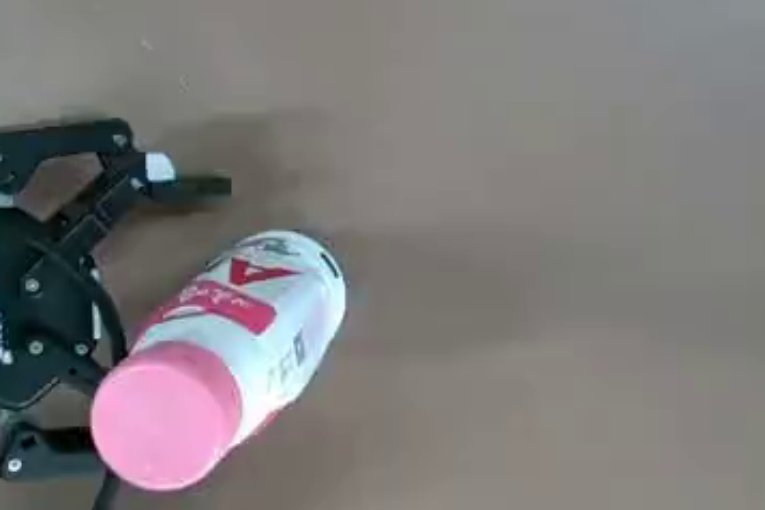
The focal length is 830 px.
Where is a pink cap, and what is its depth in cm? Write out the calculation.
Location: (166, 410)
Edges: (112, 470), (221, 361)
Apparent size = sqrt((221 - 112)^2 + (470 - 361)^2) = 154 px
Physical size ≈ 4.1 cm
Depth = focal length * physical size / apparent size = 830 * 4.1 / 154 = 22.1 cm
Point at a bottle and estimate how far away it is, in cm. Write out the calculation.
Location: (232, 348)
Edges: (168, 304), (271, 418)
Apparent size = sqrt((271 - 168)^2 + (418 - 304)^2) = 154 px
Physical size ≈ 4.9 cm
Depth = focal length * physical size / apparent size = 830 * 4.9 / 154 = 26.4 cm
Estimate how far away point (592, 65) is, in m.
0.392
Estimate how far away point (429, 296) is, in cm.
41.8
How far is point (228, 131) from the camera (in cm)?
41.1
